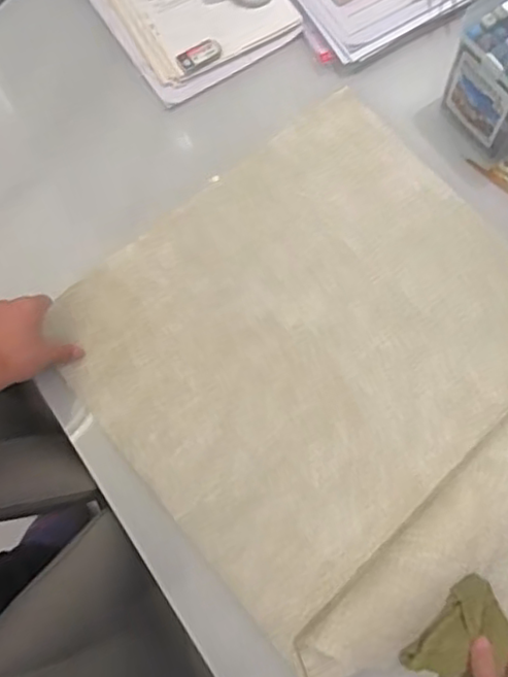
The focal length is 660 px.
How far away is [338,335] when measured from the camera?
0.753 m

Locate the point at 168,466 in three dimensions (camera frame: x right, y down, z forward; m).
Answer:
(-0.091, 0.135, 0.712)

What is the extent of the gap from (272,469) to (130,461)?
15.2cm

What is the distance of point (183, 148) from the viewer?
814 mm

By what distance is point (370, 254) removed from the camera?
77.8 cm

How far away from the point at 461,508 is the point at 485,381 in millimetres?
159

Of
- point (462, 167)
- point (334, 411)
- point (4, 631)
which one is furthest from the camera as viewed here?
point (462, 167)

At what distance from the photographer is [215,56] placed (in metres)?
0.830

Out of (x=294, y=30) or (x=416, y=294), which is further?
(x=294, y=30)

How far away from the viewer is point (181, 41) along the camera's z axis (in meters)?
0.847

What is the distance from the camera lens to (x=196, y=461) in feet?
2.350

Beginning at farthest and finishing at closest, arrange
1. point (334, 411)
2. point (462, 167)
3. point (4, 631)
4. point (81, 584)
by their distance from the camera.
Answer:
point (462, 167), point (334, 411), point (81, 584), point (4, 631)

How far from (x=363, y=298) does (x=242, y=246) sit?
15.4cm

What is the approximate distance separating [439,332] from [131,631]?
0.471 metres

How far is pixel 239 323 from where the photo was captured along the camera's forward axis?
2.490 ft

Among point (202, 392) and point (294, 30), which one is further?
point (294, 30)

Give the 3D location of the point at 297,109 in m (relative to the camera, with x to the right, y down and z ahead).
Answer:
(0.055, -0.290, 0.824)

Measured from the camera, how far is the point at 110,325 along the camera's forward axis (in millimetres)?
754

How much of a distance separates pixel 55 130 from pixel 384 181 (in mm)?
415

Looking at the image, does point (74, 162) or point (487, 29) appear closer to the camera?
point (487, 29)

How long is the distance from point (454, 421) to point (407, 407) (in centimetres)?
5.3

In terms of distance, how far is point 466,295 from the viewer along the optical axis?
76.5 cm

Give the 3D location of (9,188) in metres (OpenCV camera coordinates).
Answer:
(-0.296, -0.184, 0.802)
